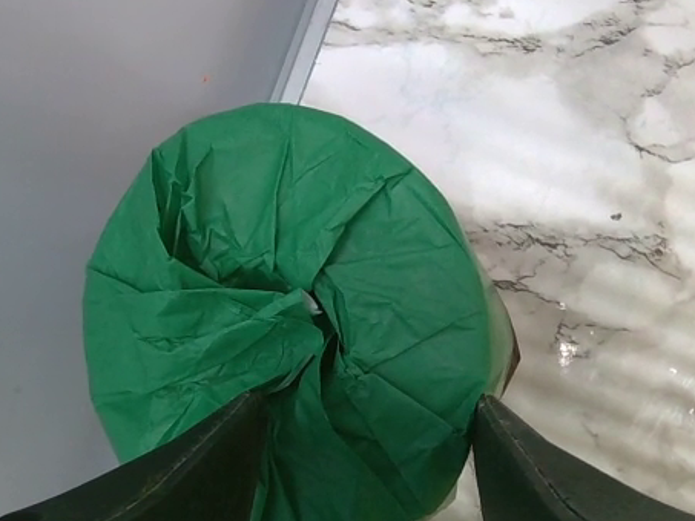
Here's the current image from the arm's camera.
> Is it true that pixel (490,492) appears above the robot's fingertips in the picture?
no
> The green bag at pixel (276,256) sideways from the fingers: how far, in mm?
21 mm left
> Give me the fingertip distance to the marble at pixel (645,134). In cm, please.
16.5 cm
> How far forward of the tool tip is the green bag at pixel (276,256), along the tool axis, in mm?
24 mm
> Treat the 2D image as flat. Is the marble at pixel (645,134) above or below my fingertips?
above
